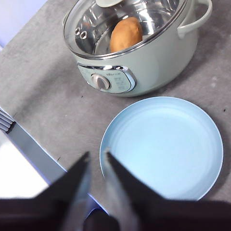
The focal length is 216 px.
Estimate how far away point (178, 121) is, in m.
0.388
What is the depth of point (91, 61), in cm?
37.7
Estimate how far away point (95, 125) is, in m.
0.470
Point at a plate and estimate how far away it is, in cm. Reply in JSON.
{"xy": [163, 146], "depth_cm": 37.7}
